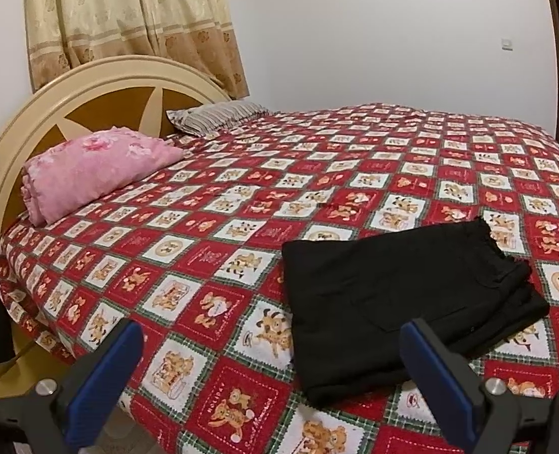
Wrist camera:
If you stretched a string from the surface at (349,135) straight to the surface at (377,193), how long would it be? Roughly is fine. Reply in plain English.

The surface at (377,193) lies at a distance from the surface at (349,135) of about 0.54 m.

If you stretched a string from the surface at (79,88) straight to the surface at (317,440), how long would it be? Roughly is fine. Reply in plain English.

The surface at (317,440) lies at a distance from the surface at (79,88) of about 1.59 m.

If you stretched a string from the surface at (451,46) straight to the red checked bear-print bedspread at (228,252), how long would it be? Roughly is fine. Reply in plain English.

The red checked bear-print bedspread at (228,252) lies at a distance from the surface at (451,46) of about 2.27 m.

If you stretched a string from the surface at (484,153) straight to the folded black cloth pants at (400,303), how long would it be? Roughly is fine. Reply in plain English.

The folded black cloth pants at (400,303) lies at a distance from the surface at (484,153) of about 0.70 m.

